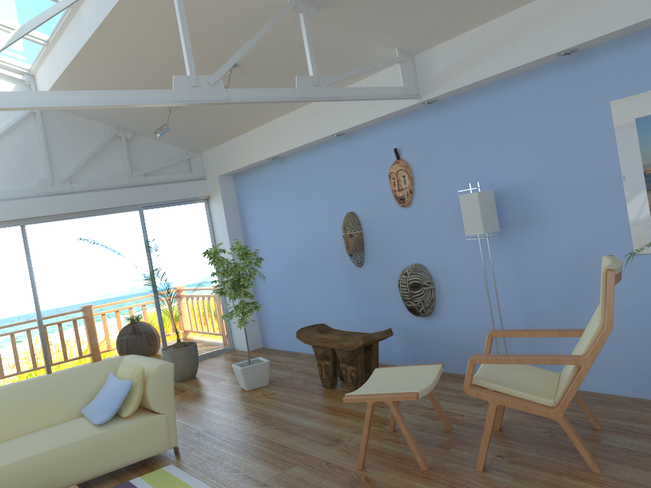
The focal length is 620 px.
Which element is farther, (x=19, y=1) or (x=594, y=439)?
(x=19, y=1)

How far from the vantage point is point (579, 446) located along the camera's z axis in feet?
9.91

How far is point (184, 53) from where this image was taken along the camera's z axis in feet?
11.9

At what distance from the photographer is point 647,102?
11.5 ft

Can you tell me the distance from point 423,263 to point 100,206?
3.92 m

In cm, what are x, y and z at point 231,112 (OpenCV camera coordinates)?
(-97, -135, 636)

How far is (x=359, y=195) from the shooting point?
5.79 meters

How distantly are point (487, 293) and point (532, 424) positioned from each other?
1.22m

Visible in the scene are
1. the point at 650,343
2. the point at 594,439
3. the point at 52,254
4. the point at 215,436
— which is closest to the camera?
the point at 594,439

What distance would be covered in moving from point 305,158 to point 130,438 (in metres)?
3.33

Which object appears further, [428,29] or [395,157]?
[395,157]

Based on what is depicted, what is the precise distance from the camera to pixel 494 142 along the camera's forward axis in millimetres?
4445

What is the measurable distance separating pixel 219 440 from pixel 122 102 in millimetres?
2474

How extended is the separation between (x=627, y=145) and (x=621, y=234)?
549mm

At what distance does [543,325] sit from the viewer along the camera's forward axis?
436cm

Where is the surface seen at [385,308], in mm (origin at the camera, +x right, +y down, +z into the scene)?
(558, 599, 5747)

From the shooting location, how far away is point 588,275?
4.01 m

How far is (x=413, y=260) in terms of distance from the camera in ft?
17.5

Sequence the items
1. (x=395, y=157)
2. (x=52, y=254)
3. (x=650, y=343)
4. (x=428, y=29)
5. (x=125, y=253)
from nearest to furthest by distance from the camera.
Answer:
(x=650, y=343)
(x=428, y=29)
(x=395, y=157)
(x=52, y=254)
(x=125, y=253)

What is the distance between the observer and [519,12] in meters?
3.88

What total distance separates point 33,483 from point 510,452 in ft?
9.18

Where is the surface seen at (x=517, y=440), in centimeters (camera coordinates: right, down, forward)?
(110, 113, 355)

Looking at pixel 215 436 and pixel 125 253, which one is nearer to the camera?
pixel 215 436
